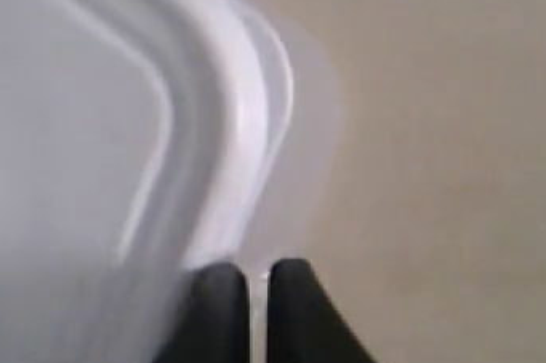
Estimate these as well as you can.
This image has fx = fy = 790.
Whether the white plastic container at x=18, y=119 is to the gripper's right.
no

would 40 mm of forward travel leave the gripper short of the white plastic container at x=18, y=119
yes

